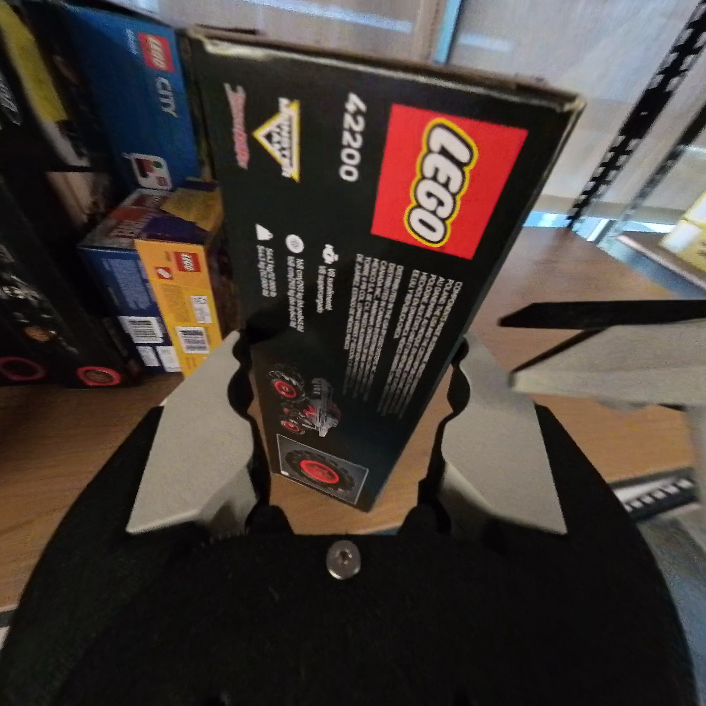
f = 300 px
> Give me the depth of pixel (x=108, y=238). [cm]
22.0
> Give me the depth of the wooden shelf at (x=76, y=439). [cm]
25.4
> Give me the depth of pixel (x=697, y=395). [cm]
6.3
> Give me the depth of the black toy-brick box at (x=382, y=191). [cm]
7.5
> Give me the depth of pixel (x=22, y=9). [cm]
17.8
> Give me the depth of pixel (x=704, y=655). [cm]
73.3
